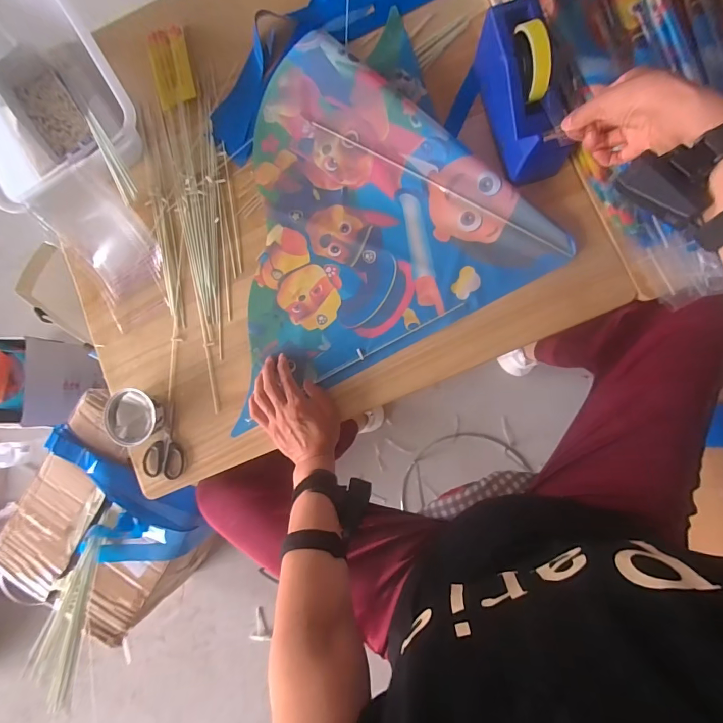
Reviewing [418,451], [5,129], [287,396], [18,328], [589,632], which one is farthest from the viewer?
[18,328]

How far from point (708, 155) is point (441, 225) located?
317 millimetres

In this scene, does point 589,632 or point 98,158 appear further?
point 98,158

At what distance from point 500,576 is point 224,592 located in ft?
3.568

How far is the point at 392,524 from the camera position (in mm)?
594

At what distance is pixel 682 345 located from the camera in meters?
0.522

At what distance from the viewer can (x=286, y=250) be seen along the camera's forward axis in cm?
61.4

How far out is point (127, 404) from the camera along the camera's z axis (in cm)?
60.4

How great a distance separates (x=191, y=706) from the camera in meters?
1.149

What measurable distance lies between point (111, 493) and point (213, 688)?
738mm

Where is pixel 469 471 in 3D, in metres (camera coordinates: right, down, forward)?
(0.288, 0.292, 1.050)

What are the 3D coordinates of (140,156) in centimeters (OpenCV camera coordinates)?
(-36.6, -33.9, 65.4)

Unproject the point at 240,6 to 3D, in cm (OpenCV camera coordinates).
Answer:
(-21.3, -62.2, 69.3)

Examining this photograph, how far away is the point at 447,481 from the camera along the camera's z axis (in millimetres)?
1066

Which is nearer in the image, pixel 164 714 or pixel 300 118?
pixel 300 118

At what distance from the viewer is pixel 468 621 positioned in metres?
0.280

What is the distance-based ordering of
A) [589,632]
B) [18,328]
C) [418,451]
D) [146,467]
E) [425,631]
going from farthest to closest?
[18,328], [418,451], [146,467], [425,631], [589,632]

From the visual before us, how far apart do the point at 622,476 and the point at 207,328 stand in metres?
0.637

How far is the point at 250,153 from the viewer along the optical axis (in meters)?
0.637

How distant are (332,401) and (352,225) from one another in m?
0.270

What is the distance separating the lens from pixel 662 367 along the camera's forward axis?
0.532 meters

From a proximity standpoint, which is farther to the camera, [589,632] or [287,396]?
[287,396]

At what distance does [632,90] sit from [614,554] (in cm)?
41.7
